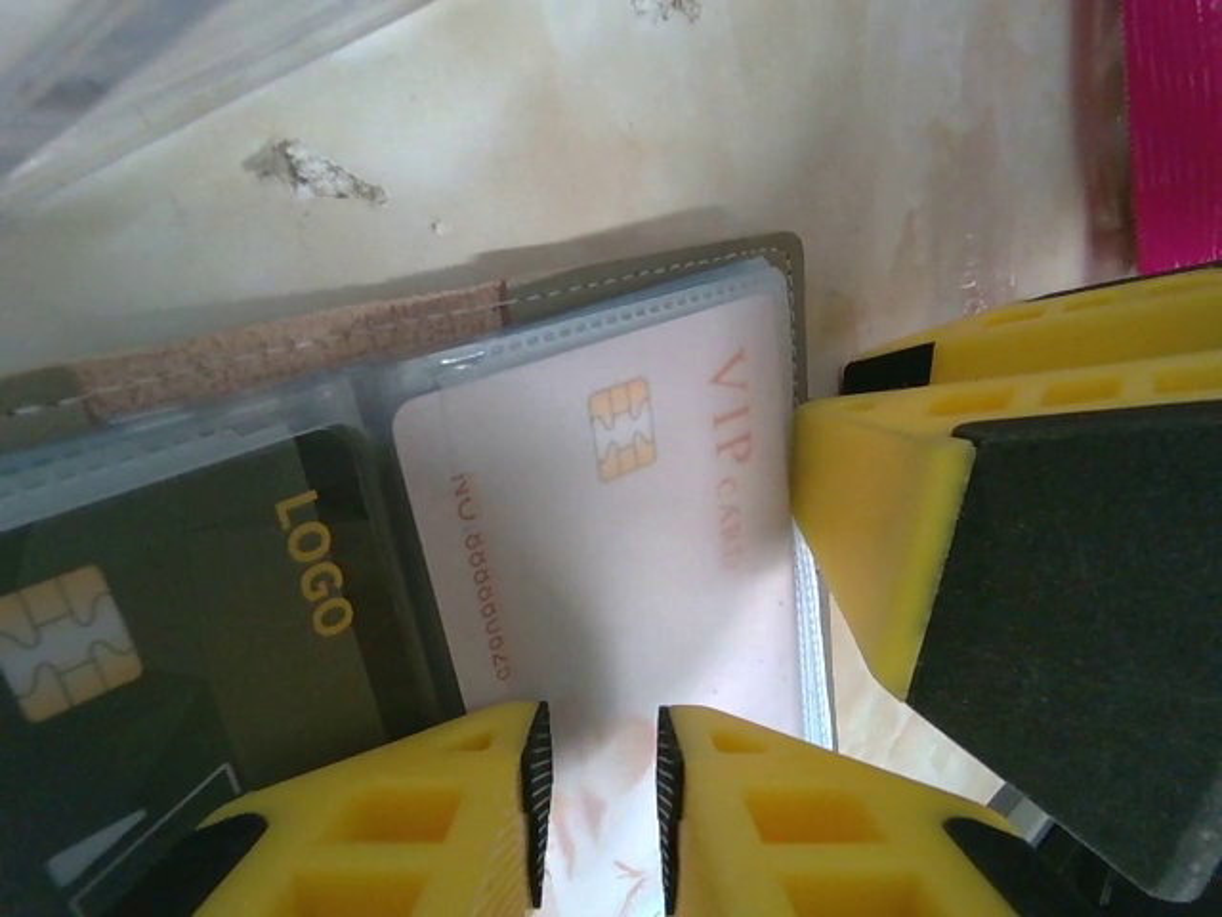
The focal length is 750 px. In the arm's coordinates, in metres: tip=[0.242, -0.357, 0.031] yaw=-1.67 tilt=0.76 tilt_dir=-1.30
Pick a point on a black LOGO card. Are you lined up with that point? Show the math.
Black LOGO card: pixel (210, 612)
Going straight down, the gripper lands at: (571, 717)
Gap right in the picture ≈ -0.042 m
Gap up in the picture ≈ 0.025 m
Picture right, in the arm's axes = (cos(yaw), sin(yaw)) = (cos(-1.67), sin(-1.67)) = (-0.099, -0.995)
Picture up, in the arm's axes = (-sin(yaw), cos(yaw)) = (0.995, -0.099)
Move = gap right · picture right + gap up · picture up = -0.042 · (-0.099, -0.995) + 0.025 · (0.995, -0.099) = (0.029, 0.039) m
Target = tip + move = (0.242, -0.357) + (0.029, 0.039) = (0.271, -0.318) m
Length of the move = √(0.029² + 0.039²) = 0.049 m
Lined up (within 0.02 m)? 0.049 ≥ 0.02, so no
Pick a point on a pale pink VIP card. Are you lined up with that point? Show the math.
Pale pink VIP card: pixel (611, 516)
Going straight down, the gripper lands at: (571, 717)
Gap right in the picture ≈ 0.005 m
Gap up in the picture ≈ 0.027 m
Picture right, in the arm's axes = (cos(yaw), sin(yaw)) = (cos(-1.67), sin(-1.67)) = (-0.099, -0.995)
Picture up, in the arm's axes = (-sin(yaw), cos(yaw)) = (0.995, -0.099)
Move = gap right · picture right + gap up · picture up = 0.005 · (-0.099, -0.995) + 0.027 · (0.995, -0.099) = (0.026, -0.008) m
Target = tip + move = (0.242, -0.357) + (0.026, -0.008) = (0.268, -0.365) m
Length of the move = √(0.026² + (-0.008)²) = 0.027 m
Lined up (within 0.02 m)? 0.027 ≥ 0.02, so no
